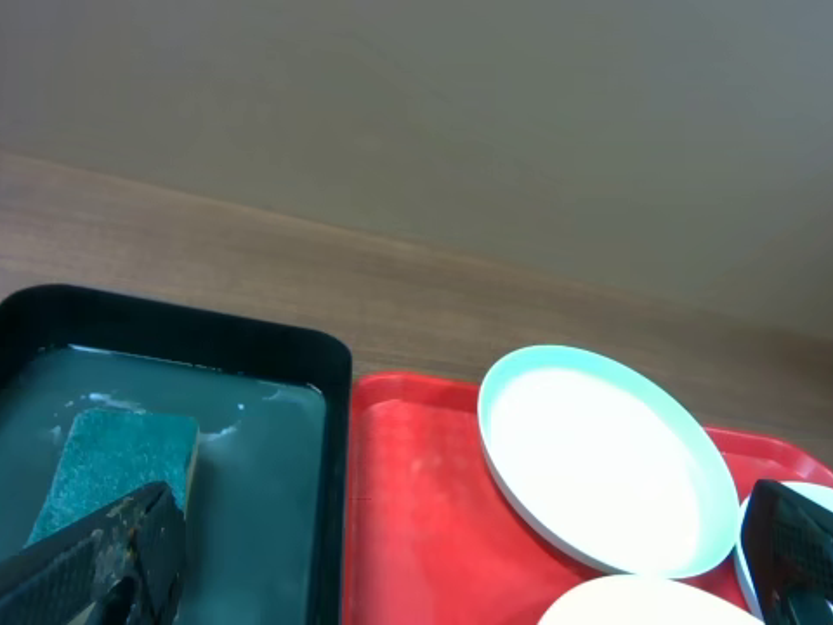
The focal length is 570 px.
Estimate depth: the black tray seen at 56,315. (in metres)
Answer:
0.320 m
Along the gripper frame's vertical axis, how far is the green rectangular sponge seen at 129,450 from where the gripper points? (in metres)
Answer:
down 0.095 m
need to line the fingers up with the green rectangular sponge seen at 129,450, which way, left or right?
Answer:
left
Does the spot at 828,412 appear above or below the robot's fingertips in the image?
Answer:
above
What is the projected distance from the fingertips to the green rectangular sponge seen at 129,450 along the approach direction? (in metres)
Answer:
0.129 m
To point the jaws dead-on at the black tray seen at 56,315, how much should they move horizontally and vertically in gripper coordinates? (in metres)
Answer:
left 0.234 m, then down 0.070 m
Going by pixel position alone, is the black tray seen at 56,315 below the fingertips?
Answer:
no
